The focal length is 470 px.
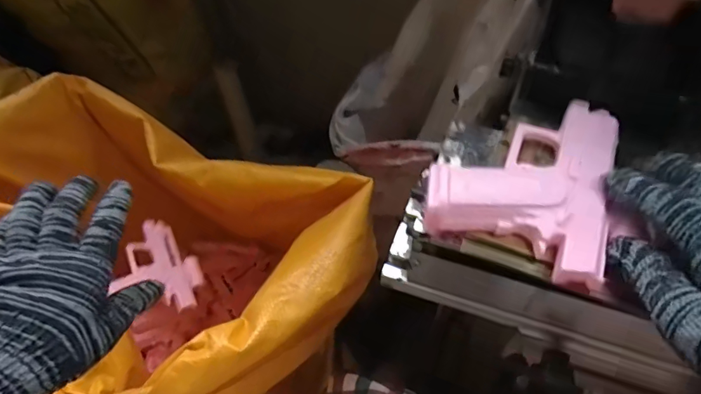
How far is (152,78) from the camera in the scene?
115.8 cm

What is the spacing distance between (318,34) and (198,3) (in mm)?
343

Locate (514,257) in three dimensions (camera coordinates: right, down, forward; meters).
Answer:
(0.098, 0.037, 0.280)

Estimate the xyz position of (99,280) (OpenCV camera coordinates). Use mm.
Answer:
(-163, 54, 305)

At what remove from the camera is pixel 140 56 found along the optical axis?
3.646 ft

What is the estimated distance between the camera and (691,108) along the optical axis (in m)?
0.370

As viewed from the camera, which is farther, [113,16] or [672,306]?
[113,16]

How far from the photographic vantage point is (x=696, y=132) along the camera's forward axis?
14.63 inches

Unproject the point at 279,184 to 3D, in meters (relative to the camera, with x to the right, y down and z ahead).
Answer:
(-0.087, -0.014, 0.579)

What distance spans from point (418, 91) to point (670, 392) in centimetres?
65.8

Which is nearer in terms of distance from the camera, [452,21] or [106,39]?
[452,21]

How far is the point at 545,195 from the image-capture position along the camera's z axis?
281 mm

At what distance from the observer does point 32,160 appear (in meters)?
0.636

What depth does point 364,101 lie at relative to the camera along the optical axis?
81.8cm

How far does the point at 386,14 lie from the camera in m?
1.403

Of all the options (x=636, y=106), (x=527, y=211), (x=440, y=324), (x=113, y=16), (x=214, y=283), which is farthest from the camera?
(x=113, y=16)

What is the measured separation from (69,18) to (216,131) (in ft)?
1.386

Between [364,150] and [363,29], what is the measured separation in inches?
29.99

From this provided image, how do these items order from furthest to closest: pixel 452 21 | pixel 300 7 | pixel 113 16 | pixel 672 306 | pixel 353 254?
pixel 300 7 → pixel 113 16 → pixel 452 21 → pixel 353 254 → pixel 672 306

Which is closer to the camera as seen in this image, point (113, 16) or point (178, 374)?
point (178, 374)

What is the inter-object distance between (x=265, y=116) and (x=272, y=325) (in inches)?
38.24

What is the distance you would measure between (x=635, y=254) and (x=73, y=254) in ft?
1.107

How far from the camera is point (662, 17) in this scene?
0.284 m
